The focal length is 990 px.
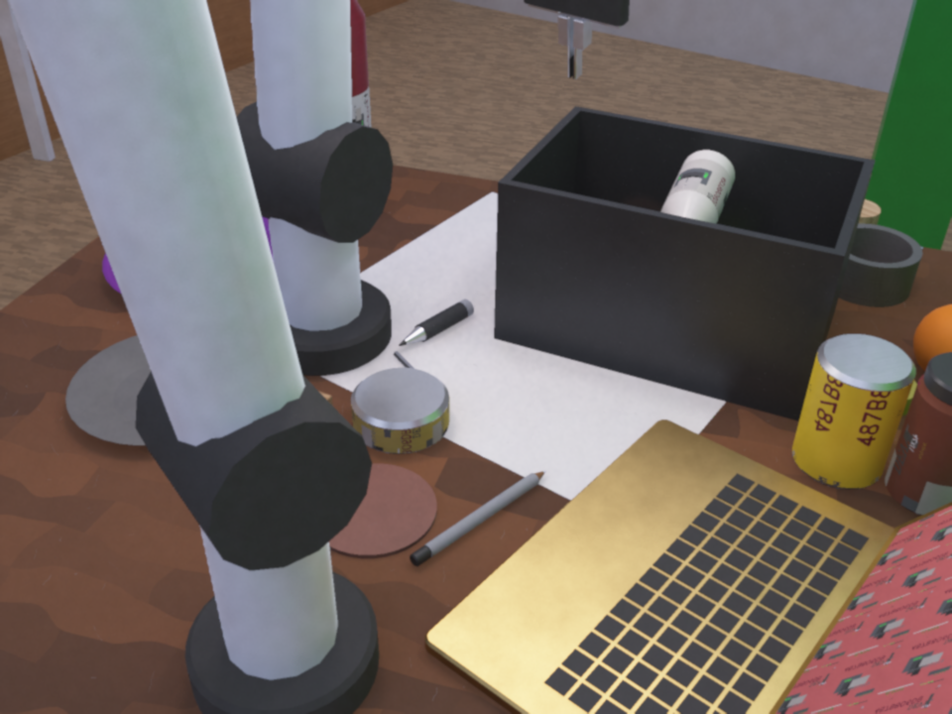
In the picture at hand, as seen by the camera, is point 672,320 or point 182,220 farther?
point 672,320

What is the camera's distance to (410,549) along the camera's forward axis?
0.753 metres

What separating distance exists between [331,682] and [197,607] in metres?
0.144

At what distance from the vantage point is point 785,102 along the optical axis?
12.228 feet

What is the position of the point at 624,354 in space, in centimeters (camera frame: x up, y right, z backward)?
(0.2, 13.9, -92.4)

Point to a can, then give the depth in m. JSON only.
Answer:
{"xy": [852, 411], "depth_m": 0.763}

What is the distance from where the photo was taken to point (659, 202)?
3.406 feet

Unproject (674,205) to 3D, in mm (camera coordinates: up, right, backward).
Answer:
(137, 181, -898)

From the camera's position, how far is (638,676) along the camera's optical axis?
0.646 meters

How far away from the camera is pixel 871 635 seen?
2.014 ft

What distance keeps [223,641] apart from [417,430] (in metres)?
0.250

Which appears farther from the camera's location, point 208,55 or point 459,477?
point 459,477

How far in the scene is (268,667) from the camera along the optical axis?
609 mm

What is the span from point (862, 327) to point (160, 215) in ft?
2.596

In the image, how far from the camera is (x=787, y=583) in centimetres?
71.2

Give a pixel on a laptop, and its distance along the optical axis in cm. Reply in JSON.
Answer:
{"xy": [710, 598], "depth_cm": 70.1}

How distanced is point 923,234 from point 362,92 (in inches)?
82.80

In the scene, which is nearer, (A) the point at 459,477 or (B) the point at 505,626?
(B) the point at 505,626

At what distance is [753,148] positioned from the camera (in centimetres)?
96.4
